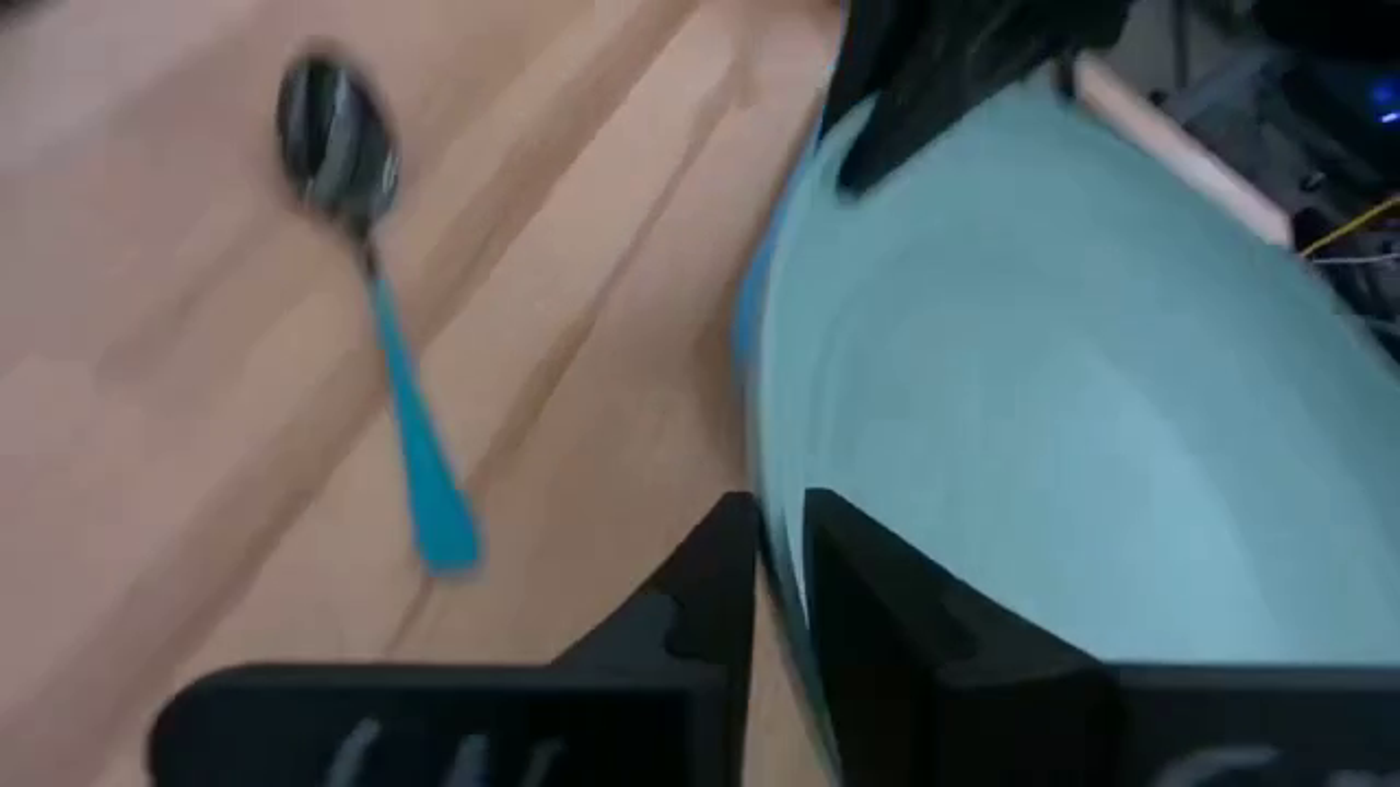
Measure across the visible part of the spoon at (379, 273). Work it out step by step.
Actual span ≈ 18.8 cm
Opposite edges: (304, 58), (478, 553)
Span in the image = sqrt((478 - 304)^2 + (553 - 58)^2) = 525 px
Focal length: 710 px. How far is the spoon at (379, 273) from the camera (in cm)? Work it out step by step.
Depth = focal length * actual span / span in the image = 710 * 18.8 / 525 = 25.4 cm
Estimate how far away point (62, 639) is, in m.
0.179
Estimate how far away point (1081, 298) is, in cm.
19.9
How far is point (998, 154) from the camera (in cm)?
19.4
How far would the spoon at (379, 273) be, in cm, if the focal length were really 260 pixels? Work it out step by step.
Depth = focal length * actual span / span in the image = 260 * 18.8 / 525 = 9.3 cm
